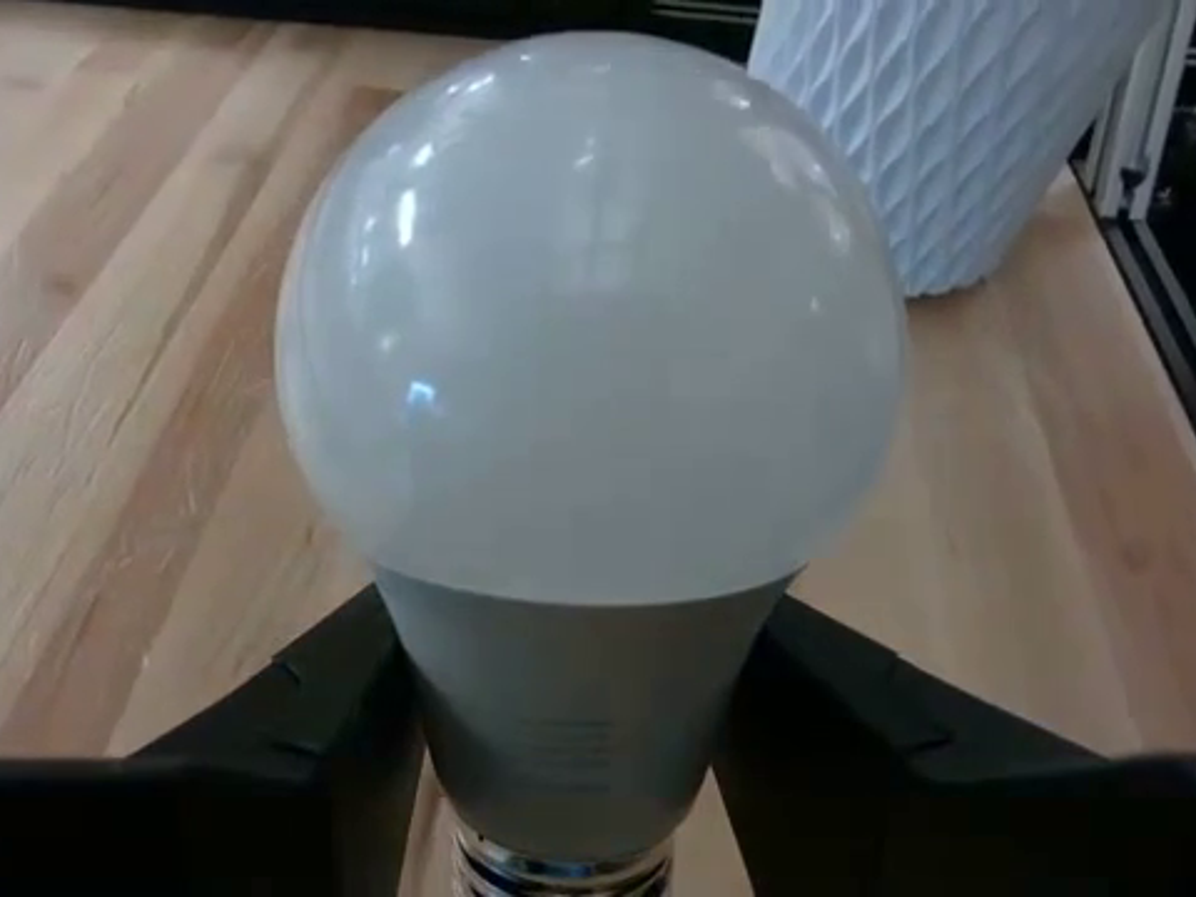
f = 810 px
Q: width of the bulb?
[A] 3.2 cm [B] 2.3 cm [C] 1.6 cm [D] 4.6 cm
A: D
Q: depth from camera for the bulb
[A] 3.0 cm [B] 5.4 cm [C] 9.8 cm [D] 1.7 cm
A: B
